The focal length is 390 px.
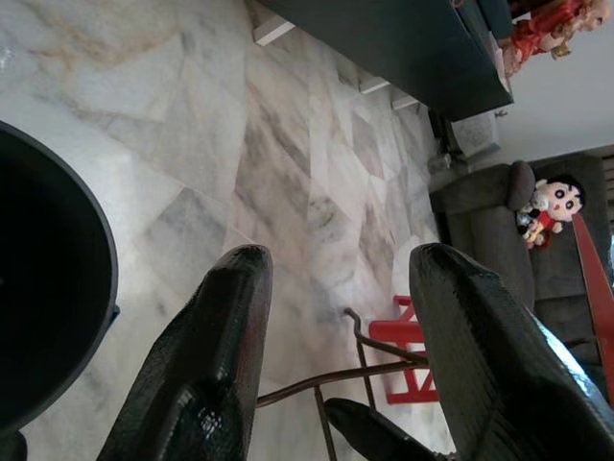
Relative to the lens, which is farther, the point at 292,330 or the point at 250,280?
the point at 292,330

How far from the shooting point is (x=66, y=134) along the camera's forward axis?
0.675 m

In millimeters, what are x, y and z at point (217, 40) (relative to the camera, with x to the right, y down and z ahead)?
(-247, -504, 1009)

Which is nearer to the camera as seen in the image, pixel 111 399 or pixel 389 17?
pixel 111 399

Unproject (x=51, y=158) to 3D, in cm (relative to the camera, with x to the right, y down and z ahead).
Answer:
(-26.3, -7.6, 39.0)

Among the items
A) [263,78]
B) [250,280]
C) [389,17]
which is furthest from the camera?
[263,78]

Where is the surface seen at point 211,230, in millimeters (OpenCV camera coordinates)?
(-231, -9, 901)

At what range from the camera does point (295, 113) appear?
1.258 metres

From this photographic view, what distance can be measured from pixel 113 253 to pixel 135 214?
369 mm

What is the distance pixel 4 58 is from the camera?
615mm

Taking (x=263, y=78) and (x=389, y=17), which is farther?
(x=263, y=78)

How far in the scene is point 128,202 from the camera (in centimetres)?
74.8

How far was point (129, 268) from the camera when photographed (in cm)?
72.7

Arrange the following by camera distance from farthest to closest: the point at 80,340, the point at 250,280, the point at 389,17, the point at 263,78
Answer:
the point at 263,78, the point at 389,17, the point at 80,340, the point at 250,280

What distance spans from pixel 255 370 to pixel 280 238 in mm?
1026

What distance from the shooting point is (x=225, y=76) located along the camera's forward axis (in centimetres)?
101.5

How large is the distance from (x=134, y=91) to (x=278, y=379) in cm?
75.2

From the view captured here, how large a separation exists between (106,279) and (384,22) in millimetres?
897

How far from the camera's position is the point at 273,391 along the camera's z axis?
974 millimetres

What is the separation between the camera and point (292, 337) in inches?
42.27

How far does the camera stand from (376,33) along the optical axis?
102.1cm

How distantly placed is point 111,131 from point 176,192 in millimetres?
172

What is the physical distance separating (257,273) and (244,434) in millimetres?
30
